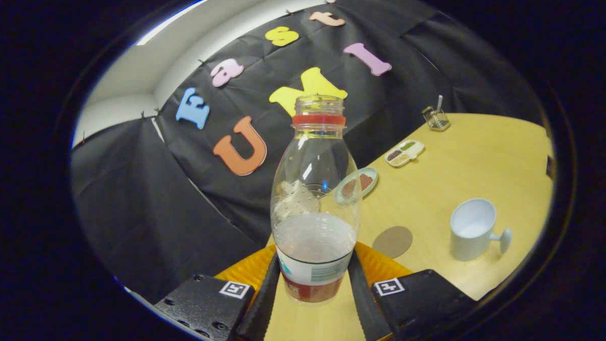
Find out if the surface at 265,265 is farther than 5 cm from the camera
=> Yep
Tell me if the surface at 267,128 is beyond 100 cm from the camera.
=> Nope
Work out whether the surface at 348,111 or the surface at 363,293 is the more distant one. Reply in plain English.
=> My answer is the surface at 348,111.
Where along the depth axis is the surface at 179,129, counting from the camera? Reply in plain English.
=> Its depth is about 83.2 cm.
